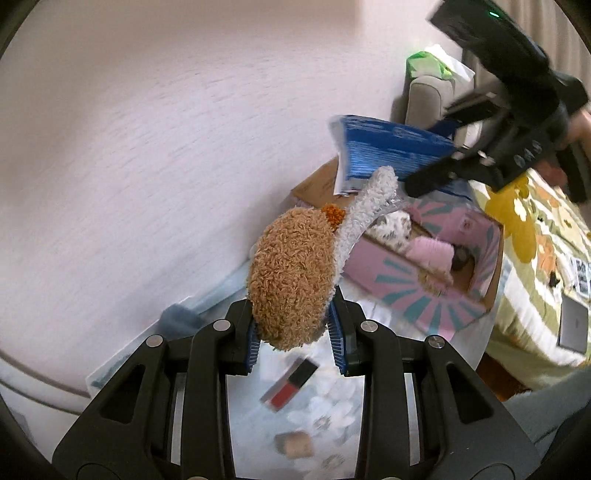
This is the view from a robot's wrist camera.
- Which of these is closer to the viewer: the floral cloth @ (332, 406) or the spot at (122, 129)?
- the spot at (122, 129)
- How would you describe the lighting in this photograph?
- The scene is lit by soft, fairly even light, with darkened corners around the edge of the view.
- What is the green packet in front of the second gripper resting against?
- The packet is blue, not green.
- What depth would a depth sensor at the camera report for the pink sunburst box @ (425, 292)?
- around 9.7 inches
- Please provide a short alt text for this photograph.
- A black gripper holds a fuzzy brown and white object above a table beside an open box.
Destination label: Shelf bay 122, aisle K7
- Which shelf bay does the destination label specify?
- Shelf bay 122
